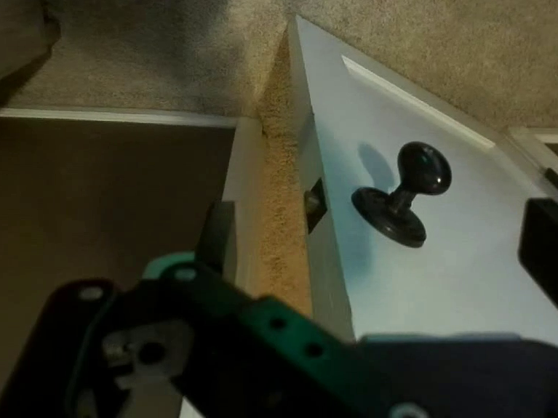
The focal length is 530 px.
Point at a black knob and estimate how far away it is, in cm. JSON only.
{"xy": [383, 208], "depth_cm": 43.3}
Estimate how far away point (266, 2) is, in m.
1.268
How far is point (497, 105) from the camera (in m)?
1.391
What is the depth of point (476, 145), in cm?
117.6
